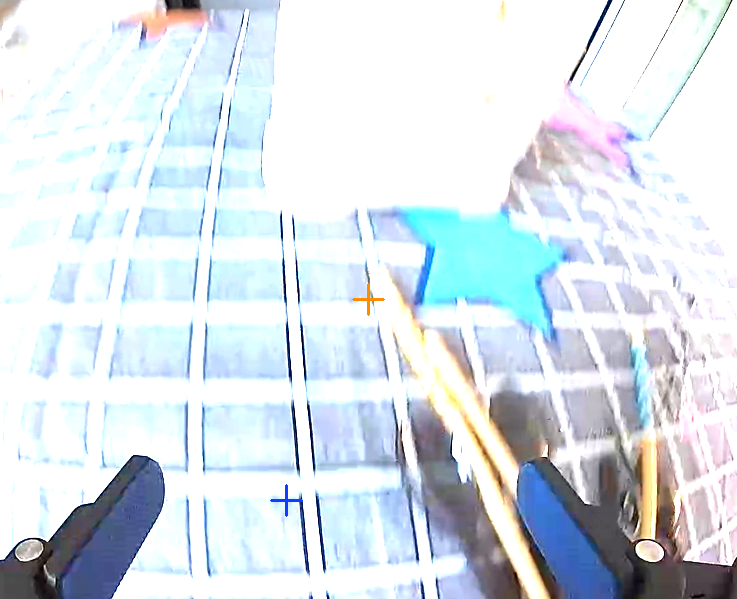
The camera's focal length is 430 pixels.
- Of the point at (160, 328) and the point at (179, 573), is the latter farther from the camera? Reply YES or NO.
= NO
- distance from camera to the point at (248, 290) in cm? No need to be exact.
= 20
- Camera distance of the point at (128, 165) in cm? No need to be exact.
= 23
